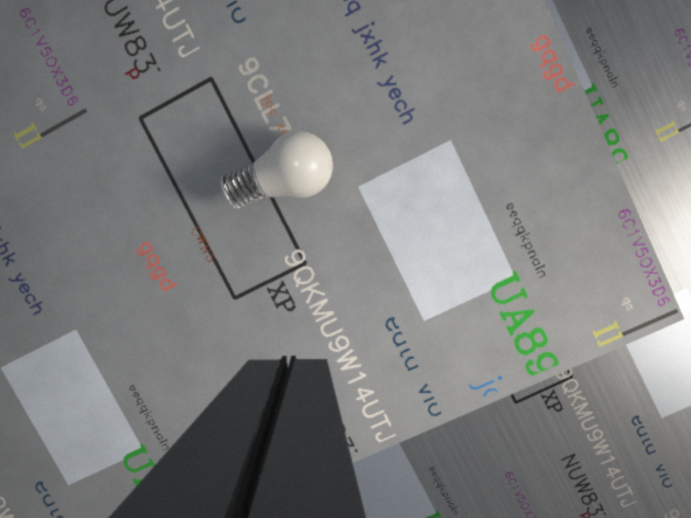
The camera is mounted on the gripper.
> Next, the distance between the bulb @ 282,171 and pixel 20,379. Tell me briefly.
Roughly 0.190 metres.
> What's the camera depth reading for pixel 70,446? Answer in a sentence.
The depth is 0.252 metres.
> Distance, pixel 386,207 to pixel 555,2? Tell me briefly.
Somewhere around 0.121 metres.
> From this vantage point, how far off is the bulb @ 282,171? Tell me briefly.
Maybe 0.193 metres.
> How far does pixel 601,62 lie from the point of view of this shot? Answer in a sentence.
The depth is 0.202 metres.
